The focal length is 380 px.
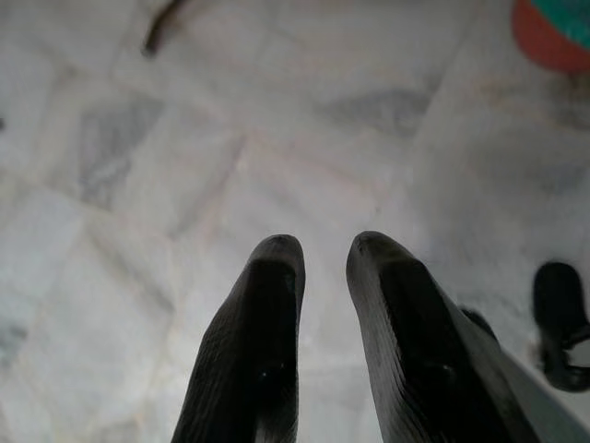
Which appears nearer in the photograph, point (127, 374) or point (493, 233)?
point (493, 233)

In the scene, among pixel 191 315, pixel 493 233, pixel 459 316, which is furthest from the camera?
pixel 191 315

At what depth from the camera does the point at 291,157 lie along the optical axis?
2.206 feet

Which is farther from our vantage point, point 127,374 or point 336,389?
point 127,374

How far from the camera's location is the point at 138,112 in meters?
0.77

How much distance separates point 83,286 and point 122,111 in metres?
0.36

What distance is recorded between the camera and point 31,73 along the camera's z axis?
0.82 m

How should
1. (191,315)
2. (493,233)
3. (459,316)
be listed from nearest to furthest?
(459,316), (493,233), (191,315)

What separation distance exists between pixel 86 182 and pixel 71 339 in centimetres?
31.7

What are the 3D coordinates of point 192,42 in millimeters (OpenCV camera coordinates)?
(-213, -358, 763)

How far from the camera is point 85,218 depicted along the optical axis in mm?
763

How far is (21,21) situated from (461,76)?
91.8 centimetres

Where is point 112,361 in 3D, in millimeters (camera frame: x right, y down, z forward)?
(-359, 273, 733)

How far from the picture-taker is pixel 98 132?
78.0 centimetres

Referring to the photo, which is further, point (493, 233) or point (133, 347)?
point (133, 347)

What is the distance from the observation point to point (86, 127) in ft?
2.58

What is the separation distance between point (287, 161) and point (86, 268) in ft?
1.50

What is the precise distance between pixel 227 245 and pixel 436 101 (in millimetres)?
438

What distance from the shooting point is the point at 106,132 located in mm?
776

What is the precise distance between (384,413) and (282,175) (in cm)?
61.6

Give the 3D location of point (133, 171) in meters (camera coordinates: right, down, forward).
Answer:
(-0.325, -0.097, 0.747)

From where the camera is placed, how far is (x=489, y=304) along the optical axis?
0.61 metres

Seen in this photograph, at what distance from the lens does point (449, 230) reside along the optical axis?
2.044 ft
